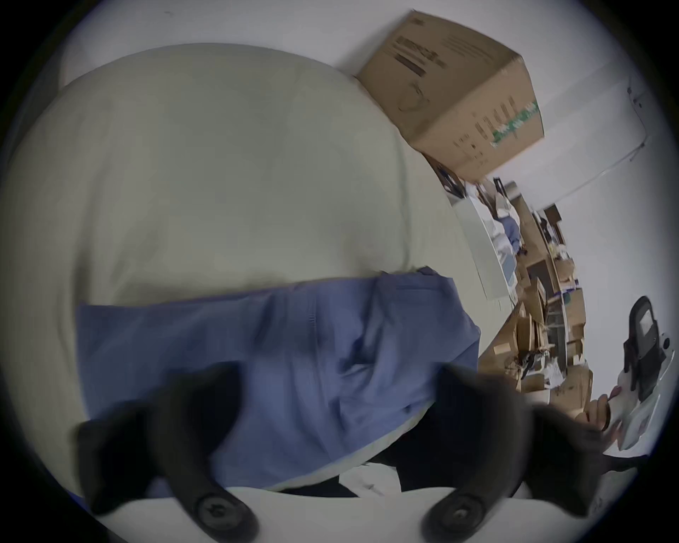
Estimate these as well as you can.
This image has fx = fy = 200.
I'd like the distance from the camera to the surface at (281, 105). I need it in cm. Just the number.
26.1
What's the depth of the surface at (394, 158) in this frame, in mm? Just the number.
388
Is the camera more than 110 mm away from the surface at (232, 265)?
Yep
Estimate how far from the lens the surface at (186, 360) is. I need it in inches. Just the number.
4.0
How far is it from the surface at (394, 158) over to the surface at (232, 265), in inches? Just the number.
15.7
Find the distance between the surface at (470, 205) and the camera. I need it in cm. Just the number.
43.6
